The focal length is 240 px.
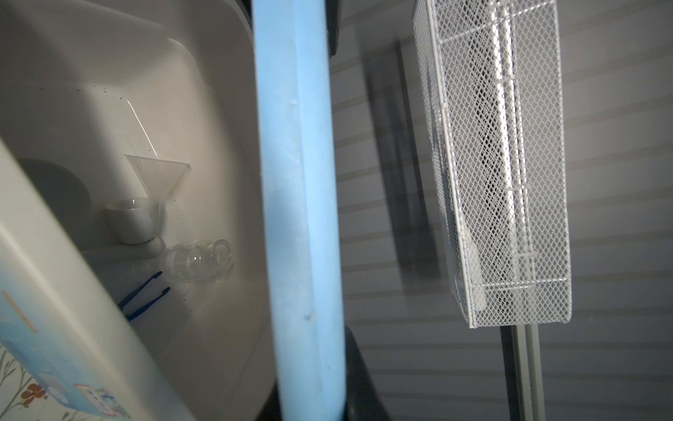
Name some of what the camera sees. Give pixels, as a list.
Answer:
- clear funnel (156, 174)

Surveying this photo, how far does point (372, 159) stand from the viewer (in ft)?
1.366

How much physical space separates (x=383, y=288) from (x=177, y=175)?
39.4cm

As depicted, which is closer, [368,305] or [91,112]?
[91,112]

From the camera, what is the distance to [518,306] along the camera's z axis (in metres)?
0.280

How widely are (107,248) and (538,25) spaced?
46.4 centimetres

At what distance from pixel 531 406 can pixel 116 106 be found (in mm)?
756

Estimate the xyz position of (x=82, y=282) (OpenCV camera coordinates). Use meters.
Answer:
(-0.097, 0.029, 0.095)

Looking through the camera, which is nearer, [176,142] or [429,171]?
[176,142]

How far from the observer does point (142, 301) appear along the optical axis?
262 mm

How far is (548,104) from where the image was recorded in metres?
0.231

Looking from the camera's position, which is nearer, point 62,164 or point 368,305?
point 62,164

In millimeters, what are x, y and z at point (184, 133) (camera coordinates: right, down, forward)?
(-174, -83, 294)

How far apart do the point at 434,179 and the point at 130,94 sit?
0.419 metres

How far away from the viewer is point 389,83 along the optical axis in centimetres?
38.3

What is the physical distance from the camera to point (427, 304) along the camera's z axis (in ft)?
1.466

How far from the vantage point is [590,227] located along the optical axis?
0.351 metres

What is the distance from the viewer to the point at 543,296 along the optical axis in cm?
27.0
